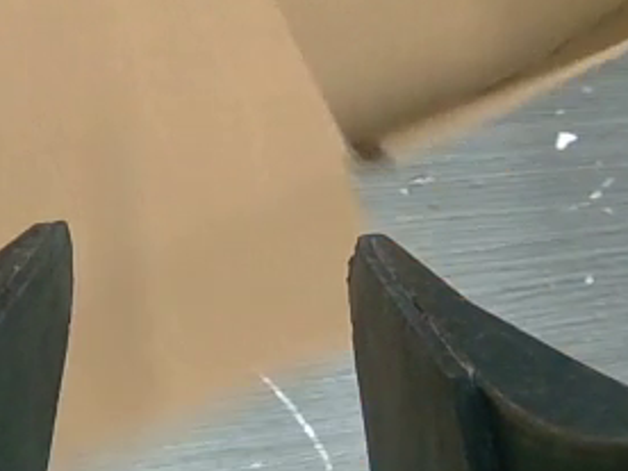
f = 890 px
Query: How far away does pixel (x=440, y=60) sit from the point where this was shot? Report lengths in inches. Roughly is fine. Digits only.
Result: 16
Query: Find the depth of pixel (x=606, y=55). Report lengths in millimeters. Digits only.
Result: 371
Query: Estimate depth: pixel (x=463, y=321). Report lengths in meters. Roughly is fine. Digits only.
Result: 0.11
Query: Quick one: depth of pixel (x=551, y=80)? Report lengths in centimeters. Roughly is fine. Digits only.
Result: 37
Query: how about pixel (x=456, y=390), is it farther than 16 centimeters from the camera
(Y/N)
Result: N
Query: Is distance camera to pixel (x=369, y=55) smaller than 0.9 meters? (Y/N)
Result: Y
